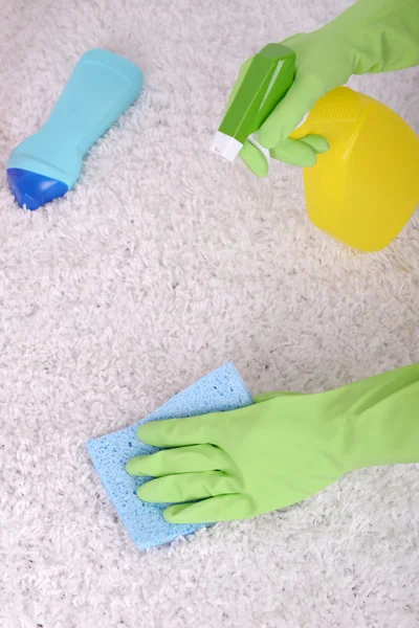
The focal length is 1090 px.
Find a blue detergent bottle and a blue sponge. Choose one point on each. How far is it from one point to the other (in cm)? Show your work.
Blue detergent bottle: at (73, 127), depth: about 105.3 cm
Blue sponge: at (129, 447), depth: about 93.1 cm
Difference across the image: about 30.1 cm
Depth difference = 105.3 - 93.1 = 12.2 cm
Total distance = sqrt(difference across the image^2 + depth difference^2) = sqrt(30.1^2 + 12.2^2) = 32.5 cm
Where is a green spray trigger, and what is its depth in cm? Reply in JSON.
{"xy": [256, 98], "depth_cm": 83.1}
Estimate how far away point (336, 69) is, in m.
0.870
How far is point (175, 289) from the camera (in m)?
1.012
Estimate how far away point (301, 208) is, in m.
1.056
